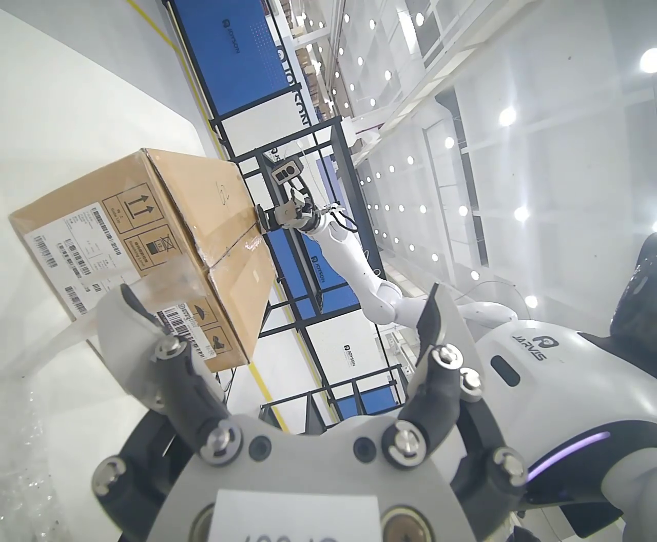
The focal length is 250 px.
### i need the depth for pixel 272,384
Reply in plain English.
Pixel 272,384 sits 2.28 meters from the camera.

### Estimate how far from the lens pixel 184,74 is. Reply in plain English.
The camera sees pixel 184,74 at a depth of 2.52 meters.

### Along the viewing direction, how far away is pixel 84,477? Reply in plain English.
Pixel 84,477 has a depth from the camera of 0.21 meters.

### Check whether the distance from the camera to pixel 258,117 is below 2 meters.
Nope.

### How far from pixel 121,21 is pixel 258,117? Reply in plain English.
Between pixel 258,117 and pixel 121,21, the distance is 1.48 meters.

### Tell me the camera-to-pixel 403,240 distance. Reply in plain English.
The camera is separated from pixel 403,240 by 6.49 meters.

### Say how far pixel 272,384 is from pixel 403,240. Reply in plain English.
The segment joining pixel 272,384 and pixel 403,240 has a length of 5.39 meters.

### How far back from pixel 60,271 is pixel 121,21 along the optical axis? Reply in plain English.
Along the optical axis, pixel 121,21 is offset behind pixel 60,271 by 1.34 meters.

